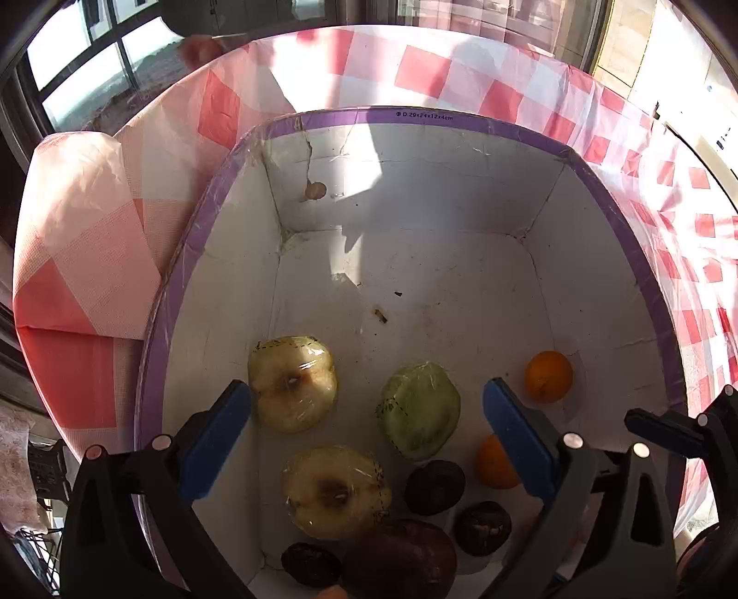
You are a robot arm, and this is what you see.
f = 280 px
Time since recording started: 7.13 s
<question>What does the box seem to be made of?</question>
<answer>Cardboard, or something like it</answer>
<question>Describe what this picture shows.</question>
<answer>A gripper is held over an open white box with a purple rim that contains several round, fruit-like objects, with a red and white checked cloth around it.</answer>
<question>How much distance separates the camera from point (252, 449)? Roughly is fine. Don't use digits.</question>
<answer>Sixteen centimetres</answer>
<question>So which is further, the checked worktop near (461, 74) or the purple-rimmed box near (415, 115)?</question>
<answer>The checked worktop</answer>
<question>From the camera, how far is point (415, 317)? Roughly is fine. Don't use digits.</question>
<answer>Twenty-two centimetres</answer>
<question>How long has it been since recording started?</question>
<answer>It has been 7.13 seconds since recording started.</answer>
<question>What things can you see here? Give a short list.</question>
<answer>box, fruit-like objects, checked cloth, gripper fingers</answer>
<question>need distance the purple-rimmed box near (415, 115) to the checked worktop near (461, 74)
Roughly is fine. Don't use digits.</question>
<answer>Seventeen centimetres</answer>
